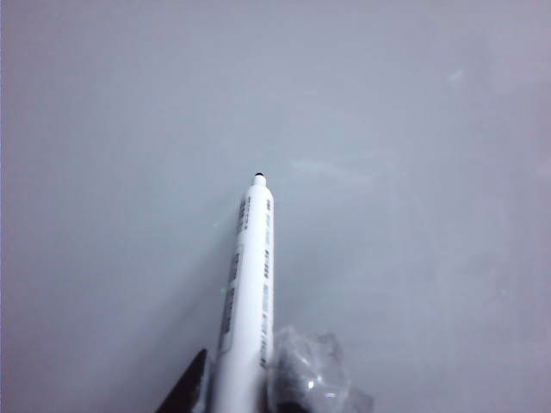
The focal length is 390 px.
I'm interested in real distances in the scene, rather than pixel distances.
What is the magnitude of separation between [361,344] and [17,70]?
0.848 feet

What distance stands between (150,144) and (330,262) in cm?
12.1

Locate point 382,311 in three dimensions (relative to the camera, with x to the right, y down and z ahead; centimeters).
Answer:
(5.5, 5.7, 21.2)

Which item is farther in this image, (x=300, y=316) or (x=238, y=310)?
(x=300, y=316)

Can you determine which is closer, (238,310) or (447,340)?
(238,310)

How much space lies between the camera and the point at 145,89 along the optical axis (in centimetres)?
21.7

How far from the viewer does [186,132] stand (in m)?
0.22

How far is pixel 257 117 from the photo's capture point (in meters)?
0.21

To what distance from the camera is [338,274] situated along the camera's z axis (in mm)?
213

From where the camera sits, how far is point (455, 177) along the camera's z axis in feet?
0.62

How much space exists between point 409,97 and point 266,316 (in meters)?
0.13

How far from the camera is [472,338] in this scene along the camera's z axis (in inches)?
7.99

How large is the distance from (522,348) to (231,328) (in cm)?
16.9

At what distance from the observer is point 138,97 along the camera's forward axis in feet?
0.72

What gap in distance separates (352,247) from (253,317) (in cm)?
11.3

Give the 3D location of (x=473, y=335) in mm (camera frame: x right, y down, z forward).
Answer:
(100, 67, 203)

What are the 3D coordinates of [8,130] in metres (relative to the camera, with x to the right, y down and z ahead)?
(-0.168, -0.046, 0.242)

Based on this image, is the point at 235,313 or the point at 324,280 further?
the point at 324,280

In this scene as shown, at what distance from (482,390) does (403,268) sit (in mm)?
78

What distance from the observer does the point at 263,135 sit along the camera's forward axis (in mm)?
207

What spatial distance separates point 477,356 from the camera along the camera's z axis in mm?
204
